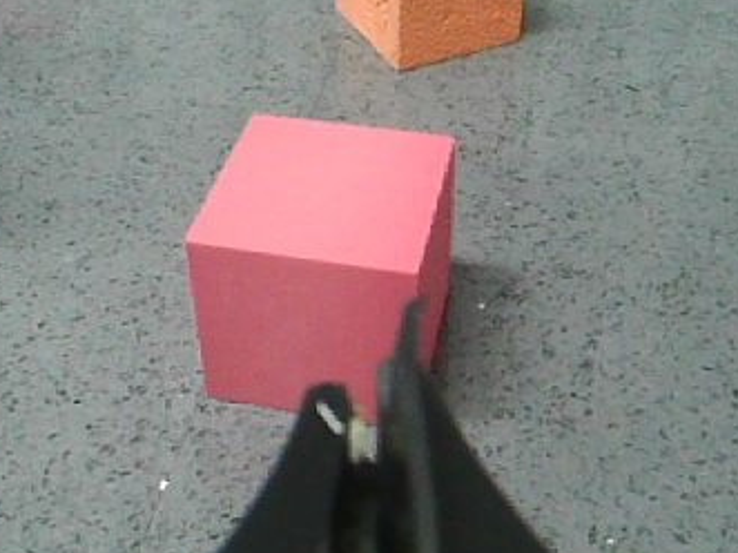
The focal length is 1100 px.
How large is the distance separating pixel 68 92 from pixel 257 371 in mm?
192

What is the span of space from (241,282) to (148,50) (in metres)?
0.216

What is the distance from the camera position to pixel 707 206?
38.3cm

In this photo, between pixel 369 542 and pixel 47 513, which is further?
pixel 47 513

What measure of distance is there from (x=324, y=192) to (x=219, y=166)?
120 mm

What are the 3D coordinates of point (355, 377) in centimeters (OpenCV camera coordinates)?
(-0.4, 2.7, 30.1)

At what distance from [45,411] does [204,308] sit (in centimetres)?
6.1

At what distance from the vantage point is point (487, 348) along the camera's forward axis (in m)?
0.334

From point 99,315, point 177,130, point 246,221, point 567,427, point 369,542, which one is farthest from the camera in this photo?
point 177,130

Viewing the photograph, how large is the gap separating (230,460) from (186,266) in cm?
8.2

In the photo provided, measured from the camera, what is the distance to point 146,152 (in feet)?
1.352

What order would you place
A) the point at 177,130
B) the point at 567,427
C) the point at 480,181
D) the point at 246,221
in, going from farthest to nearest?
the point at 177,130, the point at 480,181, the point at 567,427, the point at 246,221

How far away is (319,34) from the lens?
0.476 metres

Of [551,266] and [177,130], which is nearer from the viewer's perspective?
[551,266]

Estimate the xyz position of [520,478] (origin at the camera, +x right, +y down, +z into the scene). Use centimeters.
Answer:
(4.0, 5.3, 29.9)

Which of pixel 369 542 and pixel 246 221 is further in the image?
pixel 246 221

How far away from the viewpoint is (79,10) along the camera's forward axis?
19.55 inches

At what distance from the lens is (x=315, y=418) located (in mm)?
105

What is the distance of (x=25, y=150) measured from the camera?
1.359 feet

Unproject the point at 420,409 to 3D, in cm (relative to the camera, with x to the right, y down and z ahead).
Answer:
(0.5, 1.2, 10.5)

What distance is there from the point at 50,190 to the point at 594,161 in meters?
0.199

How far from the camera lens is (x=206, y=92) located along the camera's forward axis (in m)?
0.442

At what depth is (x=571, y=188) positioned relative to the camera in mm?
392
